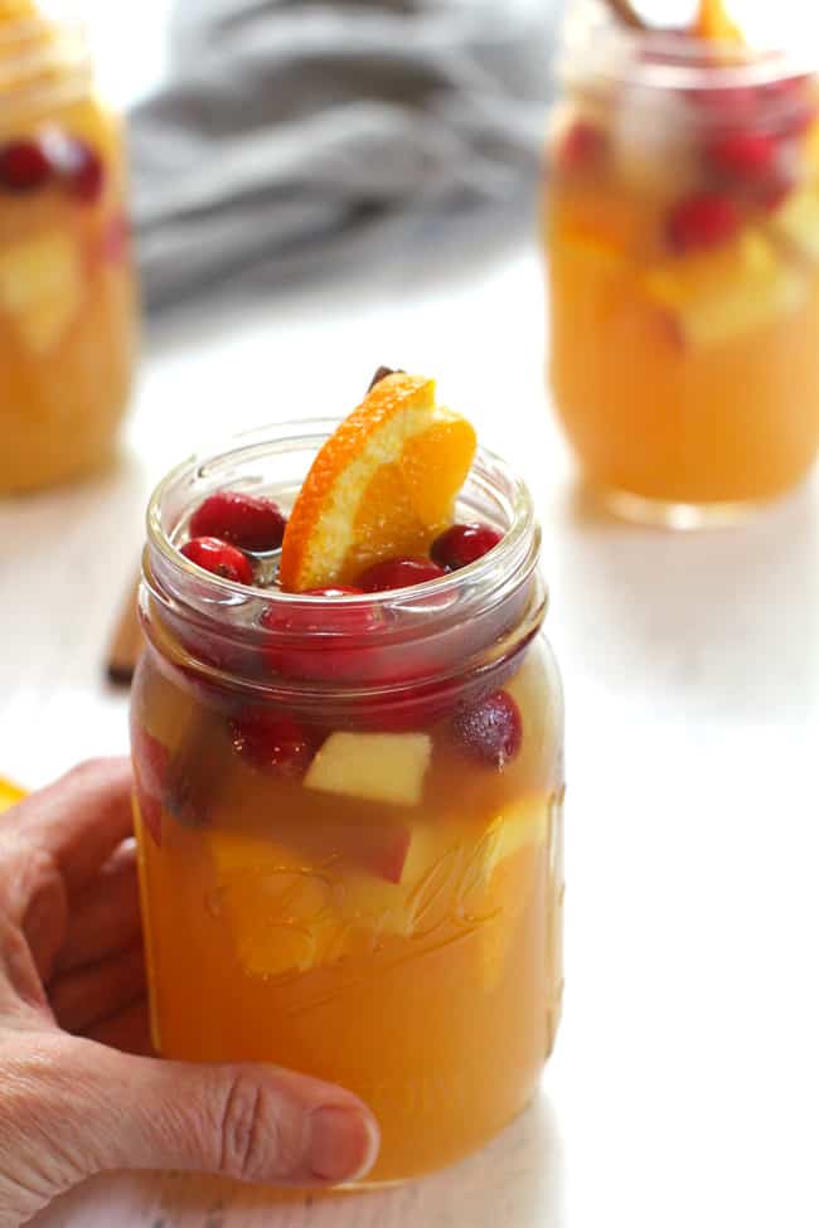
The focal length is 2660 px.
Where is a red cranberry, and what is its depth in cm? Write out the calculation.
Location: (320, 637)
Opposite edges: (263, 650), (379, 626)
Apparent span = √((379 − 263)² + (650 − 626)²) = 118 px
Real span ≈ 2.1 cm
Depth = focal length × real span / apparent span = 2660 × 2.1 / 118 = 47.3 cm
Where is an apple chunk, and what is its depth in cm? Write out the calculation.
Location: (727, 290)
Opposite edges: (649, 299), (805, 281)
Apparent span = √((805 − 649)² + (299 − 281)²) = 157 px
Real span ≈ 4.2 cm
Depth = focal length × real span / apparent span = 2660 × 4.2 / 157 = 71.2 cm
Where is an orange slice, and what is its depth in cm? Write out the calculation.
Location: (378, 485)
Opposite edges: (292, 591), (439, 407)
Apparent span = √((439 − 292)² + (591 − 407)²) = 236 px
Real span ≈ 4.2 cm
Depth = focal length × real span / apparent span = 2660 × 4.2 / 236 = 47.3 cm
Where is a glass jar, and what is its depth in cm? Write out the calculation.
Location: (352, 819)
Opposite edges: (282, 428), (421, 1171)
Apparent span = √((421 − 282)² + (1171 − 428)²) = 756 px
Real span ≈ 13.8 cm
Depth = focal length × real span / apparent span = 2660 × 13.8 / 756 = 48.6 cm
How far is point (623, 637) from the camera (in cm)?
69.9
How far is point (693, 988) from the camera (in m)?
0.568
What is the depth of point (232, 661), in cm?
47.3
